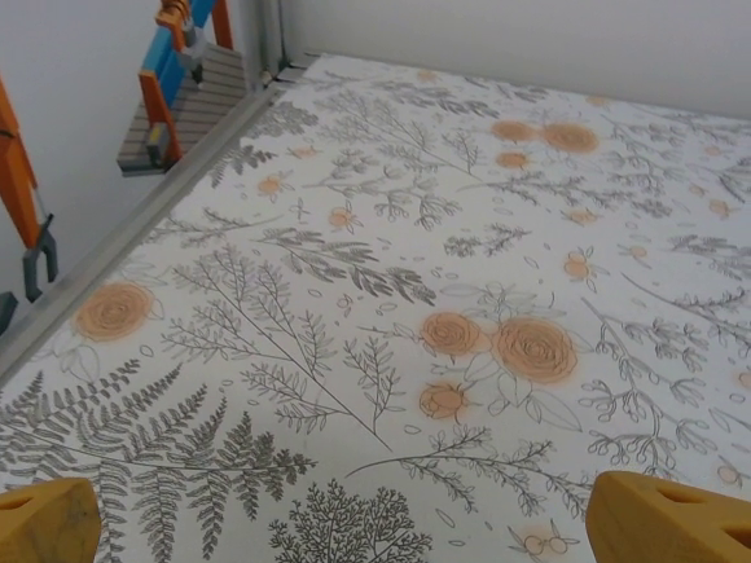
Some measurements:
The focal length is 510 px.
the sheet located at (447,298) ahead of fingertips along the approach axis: 18 centimetres.
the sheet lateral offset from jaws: Right by 6 centimetres.
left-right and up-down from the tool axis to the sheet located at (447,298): Right by 6 centimetres; down by 4 centimetres.
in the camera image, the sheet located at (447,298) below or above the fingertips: Above.
